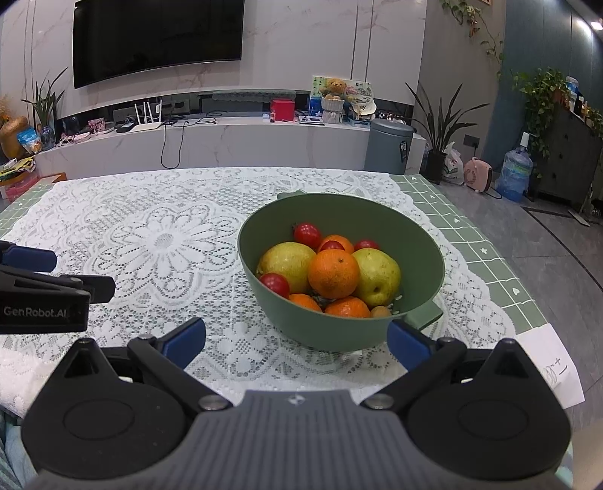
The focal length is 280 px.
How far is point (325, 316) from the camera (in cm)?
18.7
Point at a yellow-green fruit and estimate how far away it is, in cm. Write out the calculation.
Position in the image: (380, 271)
Edge pixels: (376, 249), (377, 305)
Apparent size = sqrt((377 - 376)^2 + (305 - 249)^2) = 56 px
True size ≈ 5.7 cm
Distance from the camera = focal length * true size / apparent size = 280 * 5.7 / 56 = 28.5 cm
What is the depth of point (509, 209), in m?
1.643
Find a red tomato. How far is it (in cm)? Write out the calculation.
Position in the image: (279, 281)
Edge pixels: (262, 275), (289, 290)
Apparent size = sqrt((289 - 262)^2 + (290 - 275)^2) = 31 px
True size ≈ 2.7 cm
Distance from the camera = focal length * true size / apparent size = 280 * 2.7 / 31 = 24.4 cm
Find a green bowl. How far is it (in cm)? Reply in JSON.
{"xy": [357, 218], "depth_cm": 34.0}
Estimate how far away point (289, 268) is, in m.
0.264
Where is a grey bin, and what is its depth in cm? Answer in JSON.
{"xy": [390, 138], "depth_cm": 136.4}
